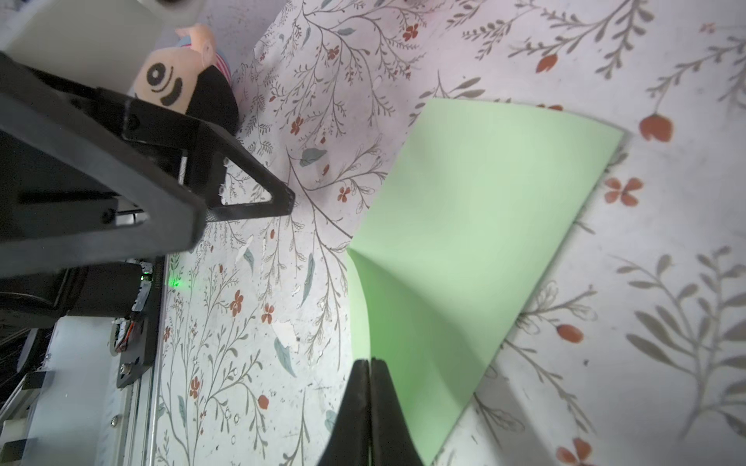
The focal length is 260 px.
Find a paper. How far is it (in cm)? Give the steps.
Position in the image: (498, 169)
Edge pixels: (370, 209), (527, 300)
Span in pixels = √((527 − 370)² + (300 − 209)²) = 181 px
True span ≈ 9.7 cm
Depth = focal length × true span ÷ span in pixels = 260 × 9.7 ÷ 181 = 13.9 cm
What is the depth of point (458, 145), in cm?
14.6
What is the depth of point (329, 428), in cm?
14.3
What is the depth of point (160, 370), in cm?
26.7
